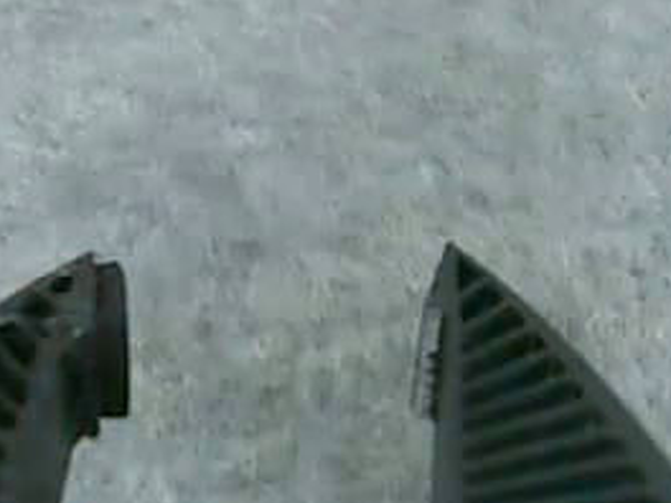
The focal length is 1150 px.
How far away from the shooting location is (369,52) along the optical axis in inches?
8.32

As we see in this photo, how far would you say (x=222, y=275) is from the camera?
0.634ft

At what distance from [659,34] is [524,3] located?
0.087ft

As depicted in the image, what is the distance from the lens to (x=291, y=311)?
0.194 metres

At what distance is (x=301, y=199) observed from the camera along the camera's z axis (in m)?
0.200

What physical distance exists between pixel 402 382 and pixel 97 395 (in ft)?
0.248

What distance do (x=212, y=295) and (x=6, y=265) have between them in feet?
0.112

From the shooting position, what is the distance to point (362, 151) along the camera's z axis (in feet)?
0.675

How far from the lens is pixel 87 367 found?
0.123 m

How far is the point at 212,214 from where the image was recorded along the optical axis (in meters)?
0.196

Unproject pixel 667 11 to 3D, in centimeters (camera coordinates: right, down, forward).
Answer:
(6.4, -4.7, 22.8)

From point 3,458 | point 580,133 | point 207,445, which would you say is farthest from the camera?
point 580,133

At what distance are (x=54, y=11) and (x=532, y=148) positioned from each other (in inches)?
3.54

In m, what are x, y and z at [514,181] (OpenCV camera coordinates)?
(0.032, -0.013, 0.212)

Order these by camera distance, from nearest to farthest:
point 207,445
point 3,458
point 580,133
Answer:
point 3,458
point 207,445
point 580,133

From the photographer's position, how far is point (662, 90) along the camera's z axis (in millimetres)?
223

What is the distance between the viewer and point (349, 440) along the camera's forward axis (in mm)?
189

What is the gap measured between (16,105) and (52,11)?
1.9 cm

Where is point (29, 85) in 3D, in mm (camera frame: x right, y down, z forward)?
(-53, -29, 194)

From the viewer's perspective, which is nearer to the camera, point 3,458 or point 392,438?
point 3,458

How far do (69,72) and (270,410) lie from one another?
0.221 feet

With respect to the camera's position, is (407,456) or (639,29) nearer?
(407,456)

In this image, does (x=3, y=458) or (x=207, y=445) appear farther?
(x=207, y=445)
